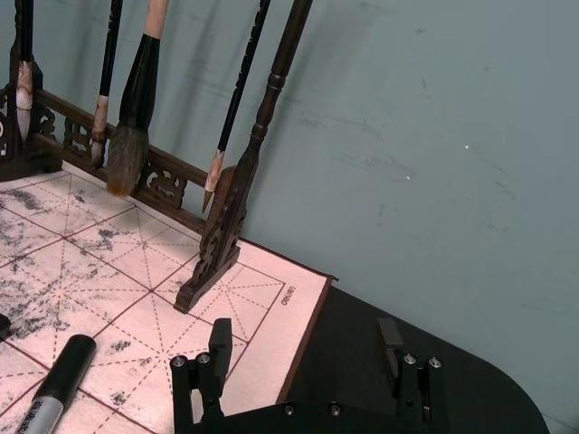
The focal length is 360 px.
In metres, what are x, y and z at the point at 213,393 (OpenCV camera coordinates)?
(-0.028, 0.065, 0.130)

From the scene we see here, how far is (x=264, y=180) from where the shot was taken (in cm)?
42.5

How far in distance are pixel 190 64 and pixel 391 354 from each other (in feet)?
1.252

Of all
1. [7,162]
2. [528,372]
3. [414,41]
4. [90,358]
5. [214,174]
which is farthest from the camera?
[528,372]

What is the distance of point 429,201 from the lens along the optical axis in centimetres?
38.2

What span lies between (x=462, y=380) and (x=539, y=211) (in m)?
0.189

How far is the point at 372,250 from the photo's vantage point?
0.417 metres

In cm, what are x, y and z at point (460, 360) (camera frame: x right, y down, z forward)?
(18.7, 15.7, 38.7)

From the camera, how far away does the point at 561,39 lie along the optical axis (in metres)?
0.308

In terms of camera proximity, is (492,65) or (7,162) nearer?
(492,65)

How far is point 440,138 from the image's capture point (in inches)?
14.15

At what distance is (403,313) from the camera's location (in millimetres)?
429

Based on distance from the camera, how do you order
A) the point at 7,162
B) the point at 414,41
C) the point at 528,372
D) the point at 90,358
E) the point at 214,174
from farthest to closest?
the point at 528,372 > the point at 7,162 > the point at 414,41 > the point at 214,174 > the point at 90,358

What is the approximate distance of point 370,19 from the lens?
1.121 feet

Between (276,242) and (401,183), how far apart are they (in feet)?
0.536

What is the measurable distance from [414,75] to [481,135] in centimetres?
8.9

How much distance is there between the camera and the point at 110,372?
244 millimetres

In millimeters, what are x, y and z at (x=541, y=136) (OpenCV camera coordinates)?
(239, -78, 334)

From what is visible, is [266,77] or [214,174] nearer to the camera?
[214,174]

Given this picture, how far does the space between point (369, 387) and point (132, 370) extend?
197 mm

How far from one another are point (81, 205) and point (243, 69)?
24.9 centimetres

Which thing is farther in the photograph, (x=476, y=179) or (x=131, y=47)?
(x=131, y=47)

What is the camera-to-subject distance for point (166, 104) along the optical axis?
429mm
